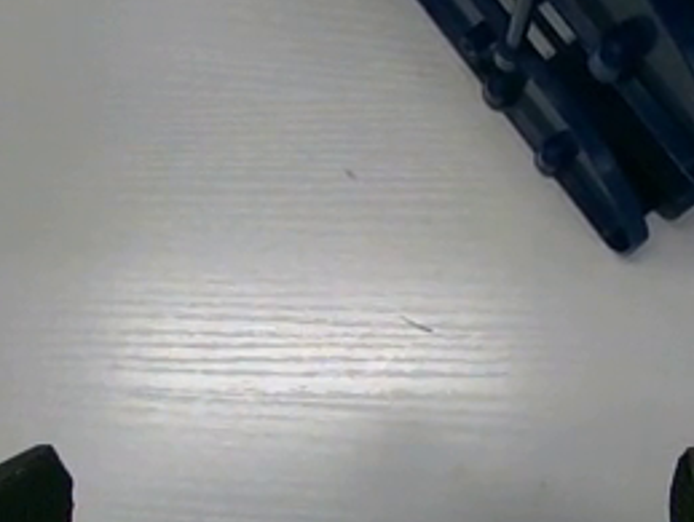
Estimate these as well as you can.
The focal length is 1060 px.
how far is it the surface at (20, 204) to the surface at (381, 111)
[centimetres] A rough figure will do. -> Estimated: 13 centimetres.
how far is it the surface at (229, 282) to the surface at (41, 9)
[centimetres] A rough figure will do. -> Estimated: 12 centimetres.
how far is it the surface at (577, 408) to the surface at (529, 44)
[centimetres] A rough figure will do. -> Estimated: 12 centimetres.
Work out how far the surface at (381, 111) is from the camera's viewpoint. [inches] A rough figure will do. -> That's 15 inches.
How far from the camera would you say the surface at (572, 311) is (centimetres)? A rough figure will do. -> It's roughly 36 centimetres from the lens.
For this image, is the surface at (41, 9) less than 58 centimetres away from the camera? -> Yes.
